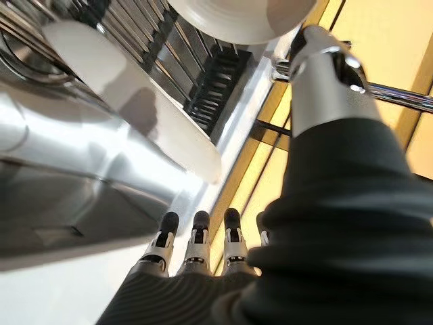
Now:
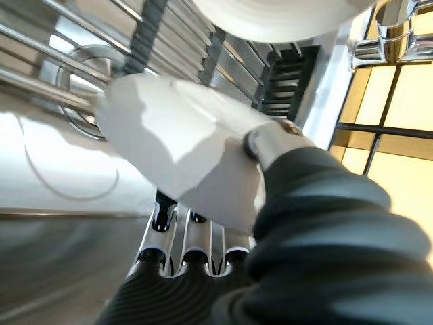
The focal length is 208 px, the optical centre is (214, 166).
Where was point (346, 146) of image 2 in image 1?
[260, 140]
